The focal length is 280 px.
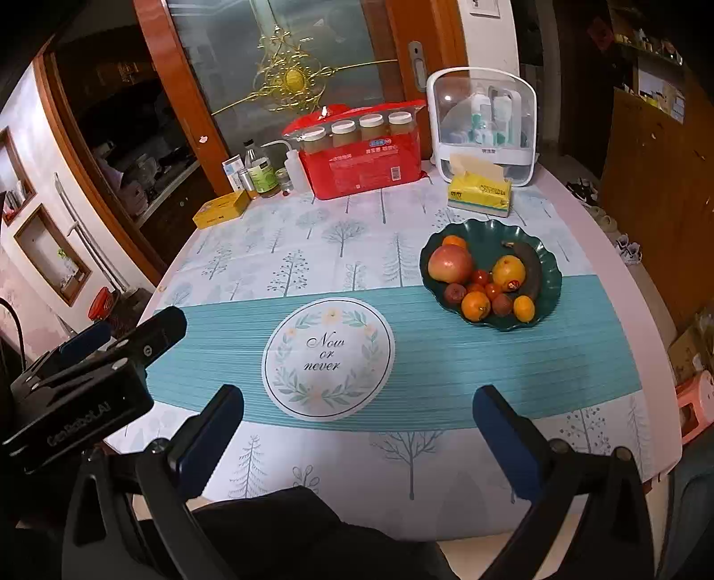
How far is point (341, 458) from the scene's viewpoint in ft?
0.968

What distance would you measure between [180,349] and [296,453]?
0.335 meters

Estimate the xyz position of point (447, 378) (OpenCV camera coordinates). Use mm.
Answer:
(115, 92, 330)

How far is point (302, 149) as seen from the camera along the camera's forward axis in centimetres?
54.6

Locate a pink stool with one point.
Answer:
(696, 411)

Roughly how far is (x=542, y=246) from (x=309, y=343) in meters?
0.432

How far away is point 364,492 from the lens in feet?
0.864

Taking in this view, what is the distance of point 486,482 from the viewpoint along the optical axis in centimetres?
23.8

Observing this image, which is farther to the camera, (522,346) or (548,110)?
(548,110)

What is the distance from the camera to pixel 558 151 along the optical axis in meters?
2.116

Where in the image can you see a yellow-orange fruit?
[509,272]

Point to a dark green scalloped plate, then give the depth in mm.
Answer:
(491, 226), 454 mm

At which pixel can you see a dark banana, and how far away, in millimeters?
(531,268), 362 millimeters

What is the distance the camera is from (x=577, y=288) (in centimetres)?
35.4

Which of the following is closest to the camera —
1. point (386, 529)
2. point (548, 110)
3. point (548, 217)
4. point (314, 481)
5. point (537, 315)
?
point (386, 529)

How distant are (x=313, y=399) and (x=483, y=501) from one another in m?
0.255

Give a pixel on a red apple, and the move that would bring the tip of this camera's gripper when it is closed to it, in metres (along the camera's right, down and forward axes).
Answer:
(450, 263), offset (0.131, -0.098, 0.243)

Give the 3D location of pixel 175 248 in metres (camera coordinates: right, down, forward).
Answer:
(-1.147, -0.368, 1.414)

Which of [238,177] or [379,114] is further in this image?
[238,177]

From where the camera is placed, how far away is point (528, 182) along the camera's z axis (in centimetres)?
56.3

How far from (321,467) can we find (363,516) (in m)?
0.081

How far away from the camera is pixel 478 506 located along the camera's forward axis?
0.223 metres
